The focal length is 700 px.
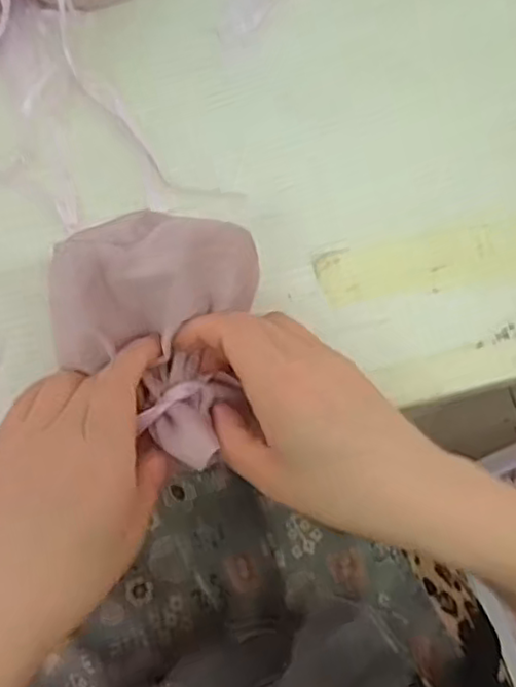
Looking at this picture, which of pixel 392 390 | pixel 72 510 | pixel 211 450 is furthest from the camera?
pixel 392 390

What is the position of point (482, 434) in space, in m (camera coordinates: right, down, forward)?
(0.360, 0.149, 1.133)

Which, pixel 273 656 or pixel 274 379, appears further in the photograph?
pixel 273 656

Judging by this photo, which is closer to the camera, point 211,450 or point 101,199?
point 211,450

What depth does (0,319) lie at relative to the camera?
0.37 meters

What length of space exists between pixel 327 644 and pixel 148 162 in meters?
0.31

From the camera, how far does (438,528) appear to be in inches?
11.48

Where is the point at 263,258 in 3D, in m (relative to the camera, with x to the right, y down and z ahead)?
(0.003, -0.048, 0.395)

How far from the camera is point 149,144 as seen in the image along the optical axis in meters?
0.41

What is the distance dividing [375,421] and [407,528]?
4.7 centimetres

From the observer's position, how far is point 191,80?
16.55 inches

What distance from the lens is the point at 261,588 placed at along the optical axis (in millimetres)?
546

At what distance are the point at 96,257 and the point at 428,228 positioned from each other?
195 mm

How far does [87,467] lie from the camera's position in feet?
0.96

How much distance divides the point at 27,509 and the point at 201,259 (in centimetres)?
13.6

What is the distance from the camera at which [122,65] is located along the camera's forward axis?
1.380ft

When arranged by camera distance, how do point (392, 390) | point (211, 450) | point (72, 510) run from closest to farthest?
point (72, 510) → point (211, 450) → point (392, 390)

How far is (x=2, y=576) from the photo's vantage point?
282 millimetres

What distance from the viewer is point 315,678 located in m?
0.42

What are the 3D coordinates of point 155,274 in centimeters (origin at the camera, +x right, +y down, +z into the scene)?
(-4.7, -3.1, 31.8)

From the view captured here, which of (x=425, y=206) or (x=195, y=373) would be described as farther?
(x=425, y=206)

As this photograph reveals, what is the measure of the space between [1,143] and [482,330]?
0.30m

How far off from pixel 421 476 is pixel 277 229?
0.17 m
